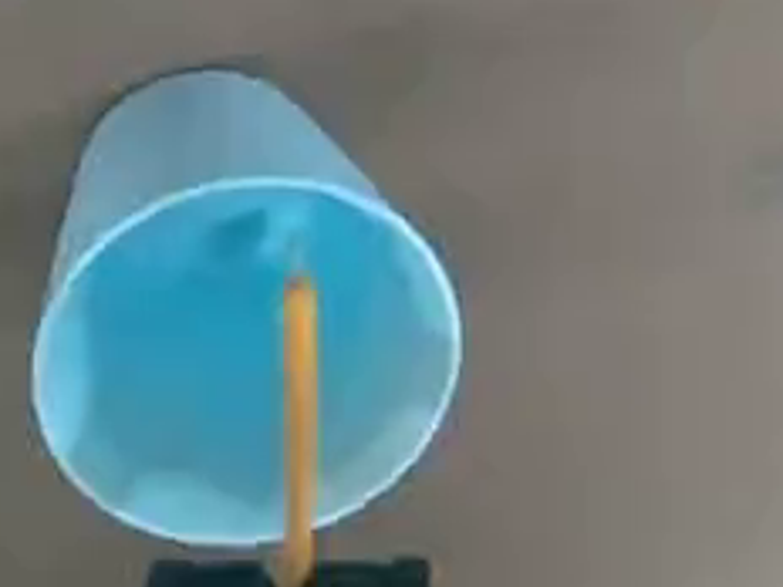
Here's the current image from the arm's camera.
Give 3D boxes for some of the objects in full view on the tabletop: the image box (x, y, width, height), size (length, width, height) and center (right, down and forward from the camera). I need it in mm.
- blue cup: [30, 71, 432, 476]; [73, 72, 88]; [-32, -6, 263] mm

